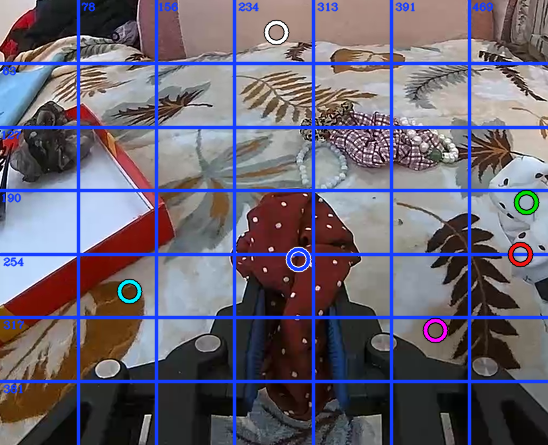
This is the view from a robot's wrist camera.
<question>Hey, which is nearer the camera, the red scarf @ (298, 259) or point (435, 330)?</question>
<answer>The red scarf @ (298, 259)</answer>
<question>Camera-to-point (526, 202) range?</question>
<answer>Roughly 108mm</answer>
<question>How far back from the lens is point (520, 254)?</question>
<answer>Roughly 109mm</answer>
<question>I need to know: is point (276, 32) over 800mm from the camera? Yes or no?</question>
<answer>No</answer>
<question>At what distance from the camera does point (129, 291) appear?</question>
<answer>Roughly 191mm</answer>
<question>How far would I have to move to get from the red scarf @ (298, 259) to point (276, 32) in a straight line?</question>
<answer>Roughly 590mm</answer>
